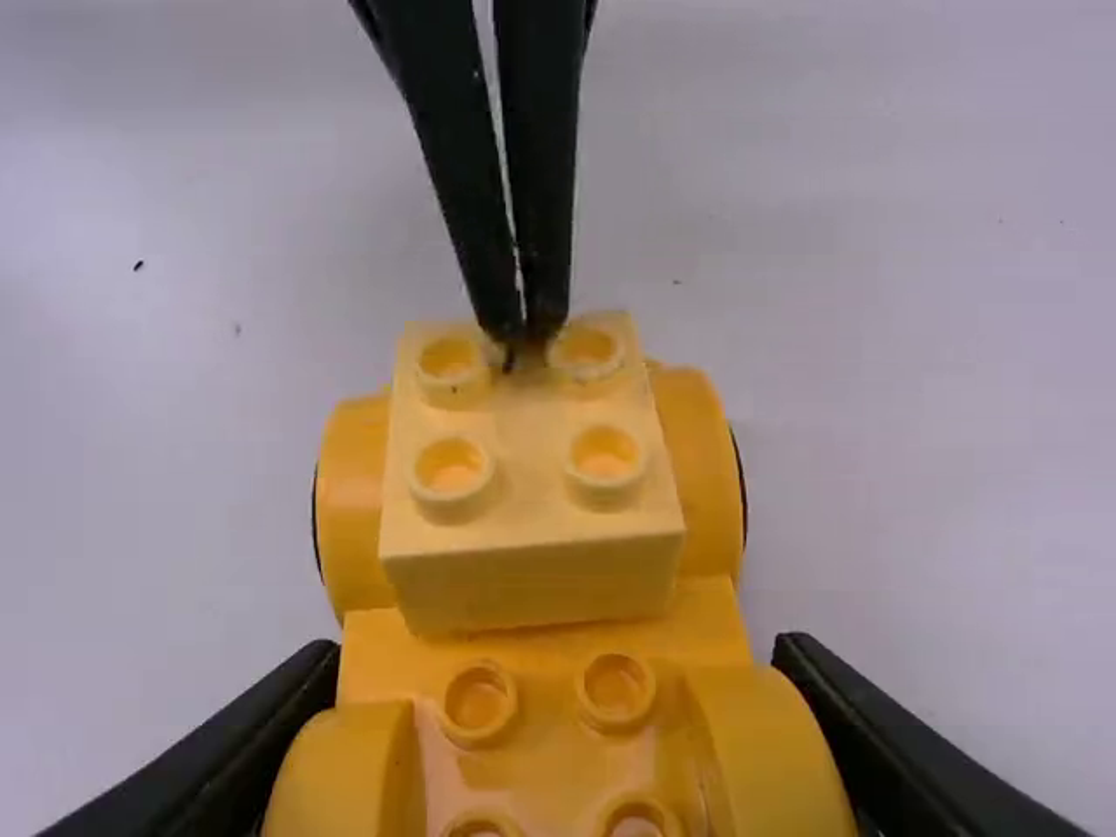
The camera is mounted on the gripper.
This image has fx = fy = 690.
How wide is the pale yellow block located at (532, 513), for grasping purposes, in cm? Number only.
3.2

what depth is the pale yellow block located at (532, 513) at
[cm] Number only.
7.4

